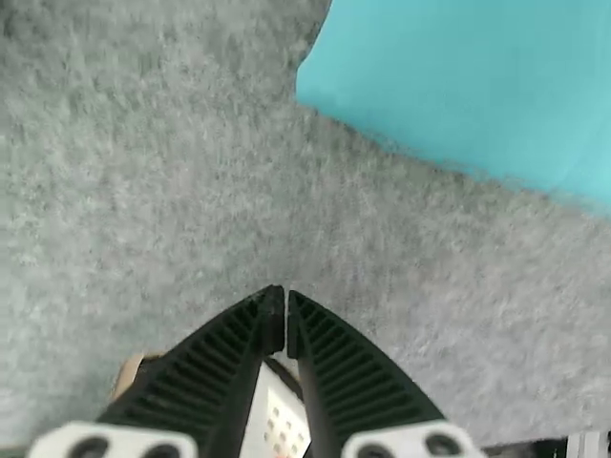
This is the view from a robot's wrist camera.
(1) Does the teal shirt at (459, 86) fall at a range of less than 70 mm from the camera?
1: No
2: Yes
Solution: 1
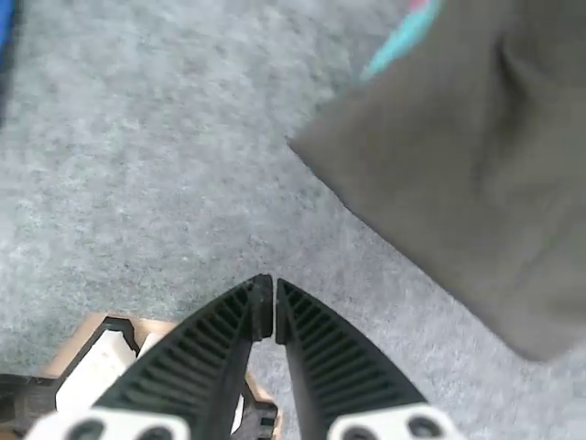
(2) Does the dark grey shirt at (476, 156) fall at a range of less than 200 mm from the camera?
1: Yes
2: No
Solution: 1
